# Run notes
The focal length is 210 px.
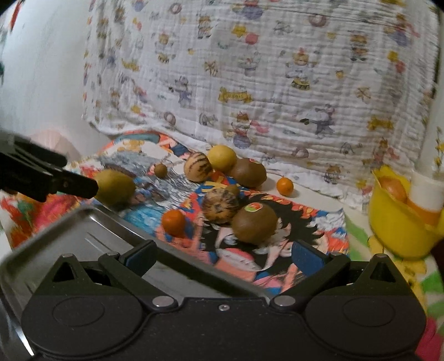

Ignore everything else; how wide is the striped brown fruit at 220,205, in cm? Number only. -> 5.3
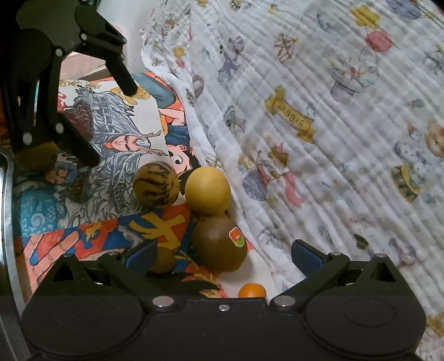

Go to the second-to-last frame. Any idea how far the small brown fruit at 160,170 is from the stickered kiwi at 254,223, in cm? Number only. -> 20.9
